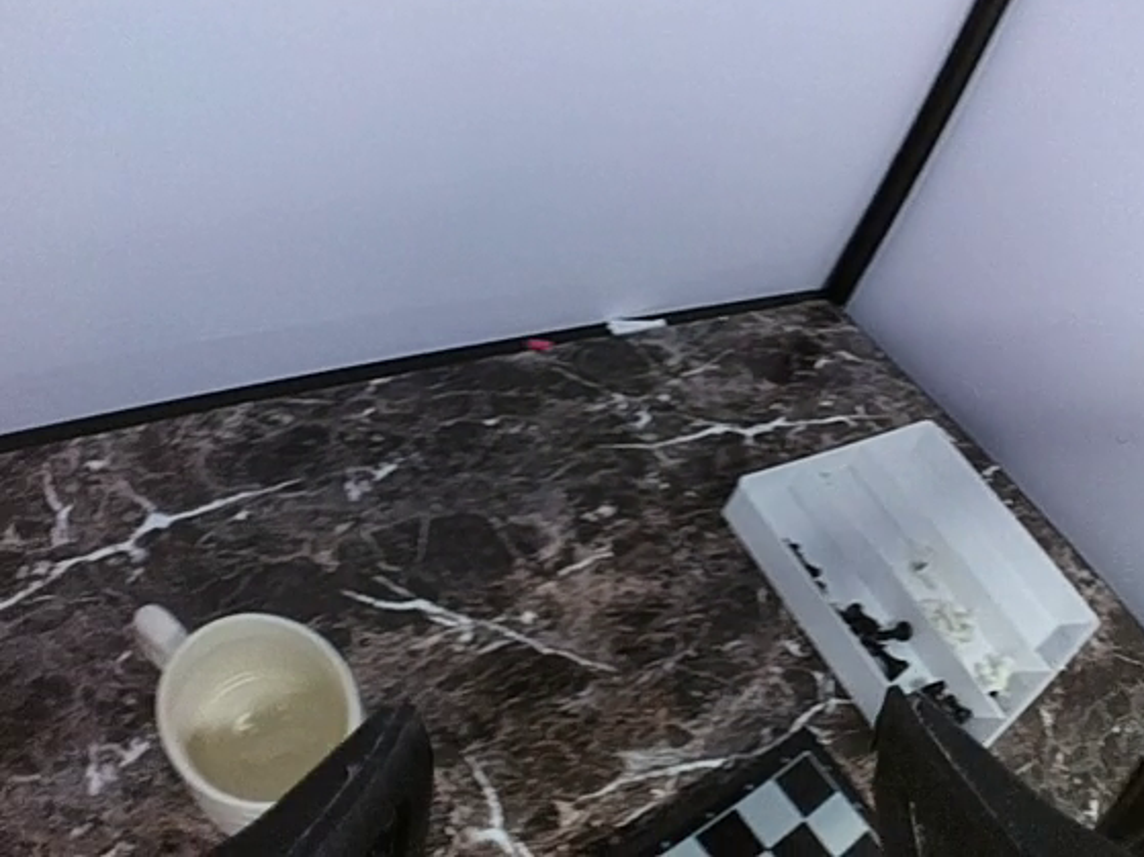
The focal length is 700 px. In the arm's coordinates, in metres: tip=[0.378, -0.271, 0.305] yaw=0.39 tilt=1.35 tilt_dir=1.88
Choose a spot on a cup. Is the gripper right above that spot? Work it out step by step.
Cup: pixel (256, 698)
Spot straight below the gripper: below the image
Error right in the image ≈ -0.117 m
Error up in the image ≈ 0.090 m
Image right, in the arm's axes = (cos(yaw), sin(yaw)) = (cos(0.39), sin(0.39)) = (0.925, 0.380)
Image up, in the arm's axes = (-sin(yaw), cos(yaw)) = (-0.380, 0.925)
Move = error right × image right + error up × image up = -0.117 × (0.925, 0.380) + 0.090 × (-0.380, 0.925) = (-0.142, 0.039) m
Target = tip + move = (0.378, -0.271) + (-0.142, 0.039) = (0.236, -0.232) m
Distance to move = √((-0.142)² + 0.039²) = 0.147 m
Lined up (within 0.02 m)? 0.147 ≥ 0.02, so no
